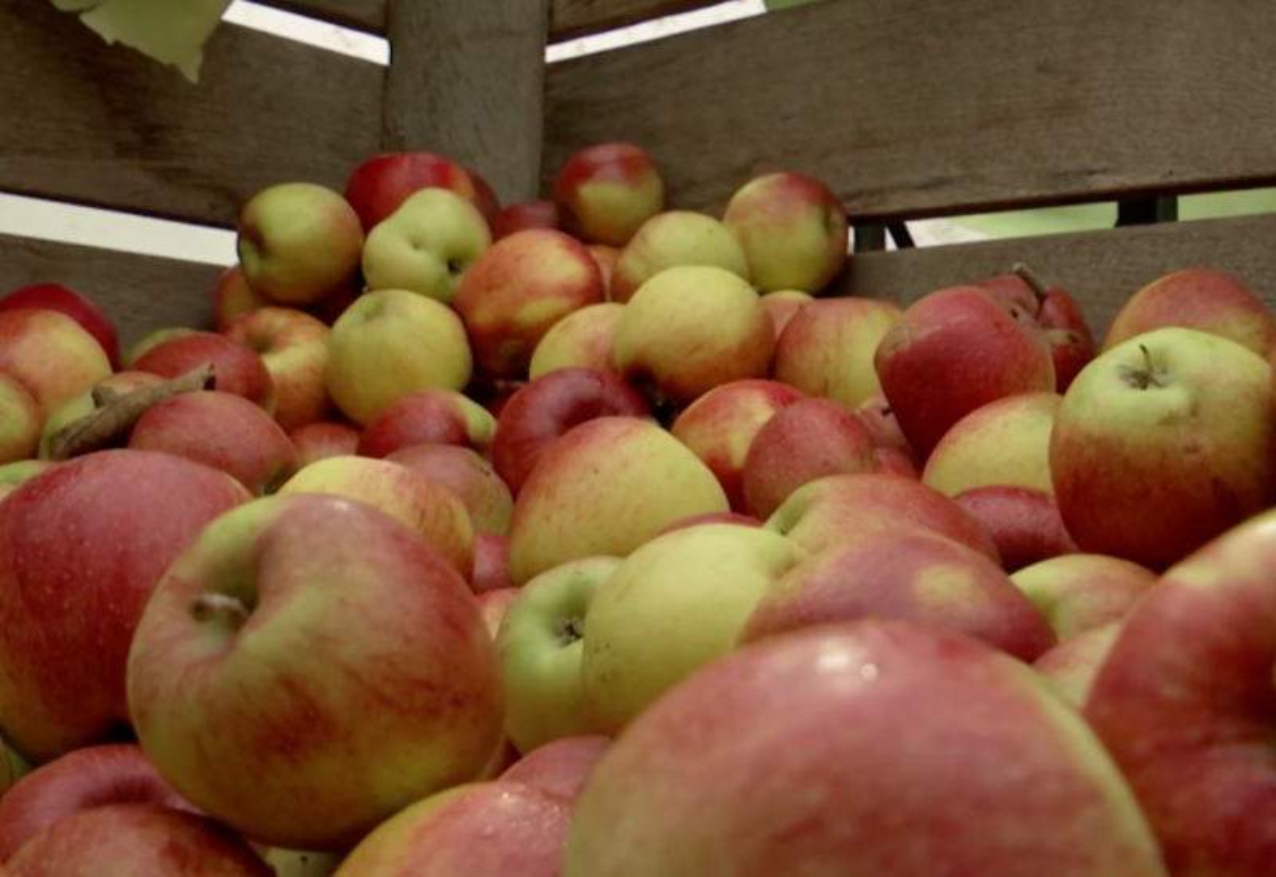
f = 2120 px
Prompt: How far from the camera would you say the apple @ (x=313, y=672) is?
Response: roughly 0.469 m

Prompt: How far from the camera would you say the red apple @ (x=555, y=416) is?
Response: roughly 0.783 m

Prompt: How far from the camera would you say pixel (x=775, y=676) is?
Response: roughly 0.399 m

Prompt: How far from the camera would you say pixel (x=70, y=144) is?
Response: roughly 0.969 m

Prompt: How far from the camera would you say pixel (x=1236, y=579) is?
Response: roughly 0.404 m

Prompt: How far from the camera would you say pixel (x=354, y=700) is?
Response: roughly 0.472 m

